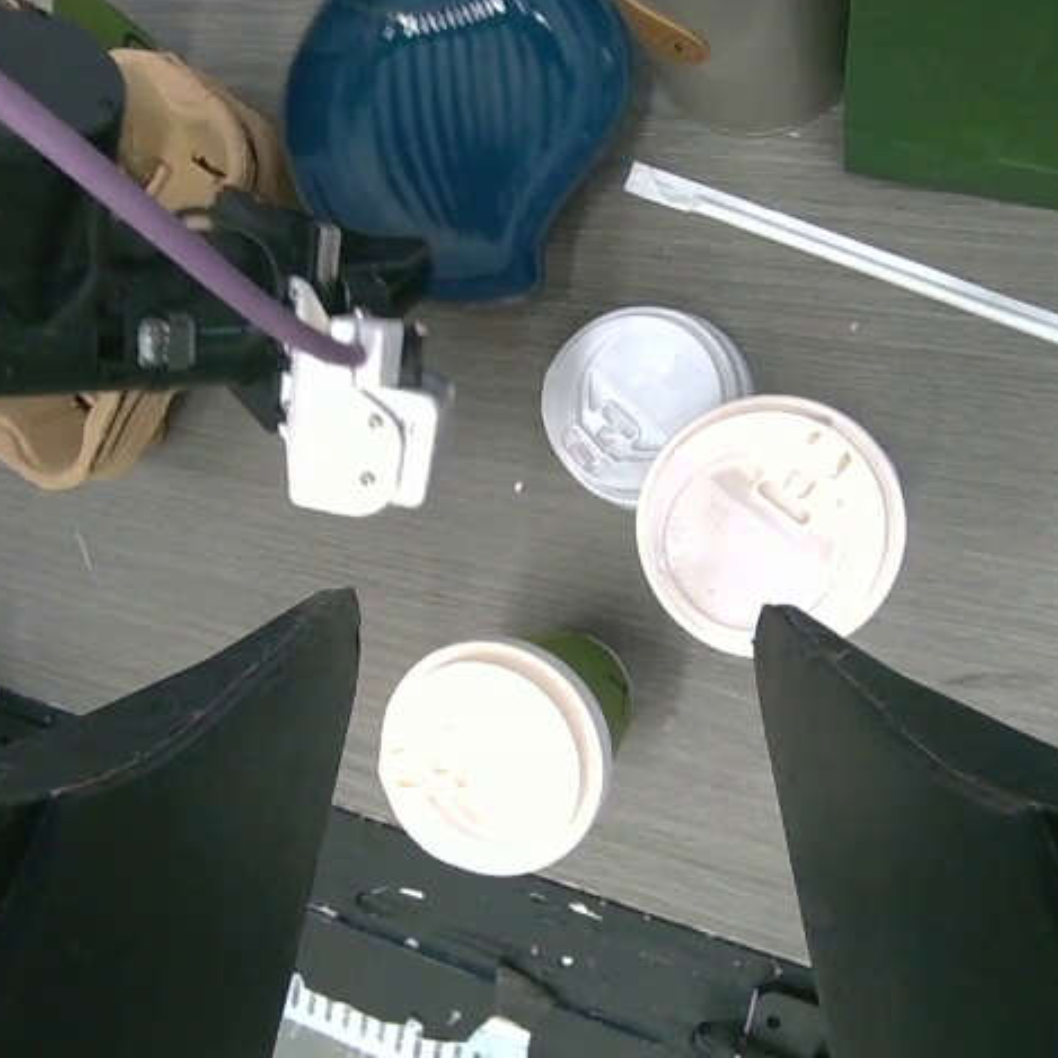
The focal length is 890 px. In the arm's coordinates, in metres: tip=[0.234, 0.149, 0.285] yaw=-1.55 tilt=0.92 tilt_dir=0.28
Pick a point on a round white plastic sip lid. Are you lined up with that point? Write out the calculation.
Round white plastic sip lid: pixel (774, 499)
Where the gripper would land, going straight down: (708, 572)
Error right in the image: about 0.022 m
Error up in the image: about 0.025 m
Image right, in the arm's axes = (cos(yaw), sin(yaw)) = (cos(-1.55), sin(-1.55)) = (0.021, -1.000)
Image up, in the arm's axes = (-sin(yaw), cos(yaw)) = (1.000, 0.021)
Move = error right * image right + error up * image up = 0.022 * (0.021, -1.000) + 0.025 * (1.000, 0.021) = (0.025, -0.021) m
Target = tip + move = (0.234, 0.149) + (0.025, -0.021) = (0.259, 0.128) m
Distance to move = sqrt(0.025^2 + (-0.021)^2) = 0.033 m
Lined up (within 0.02 m)? 0.033 >= 0.02, so no
